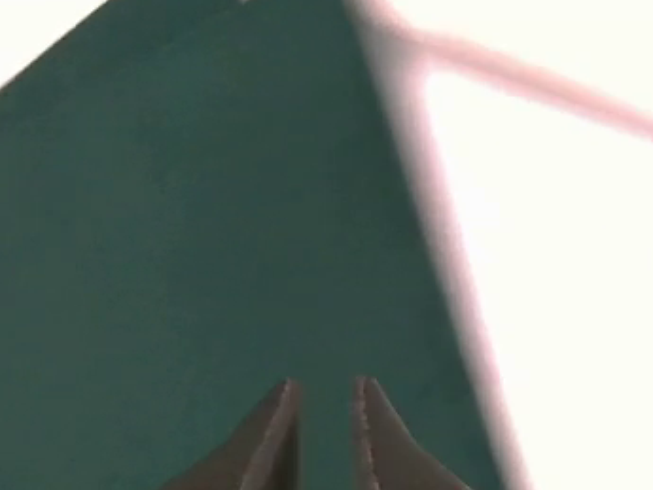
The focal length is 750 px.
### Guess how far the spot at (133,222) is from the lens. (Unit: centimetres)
about 43.6 centimeters

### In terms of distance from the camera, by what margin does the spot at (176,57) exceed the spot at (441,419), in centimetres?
about 12.4 centimeters

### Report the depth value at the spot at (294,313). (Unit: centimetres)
about 37.7 centimeters

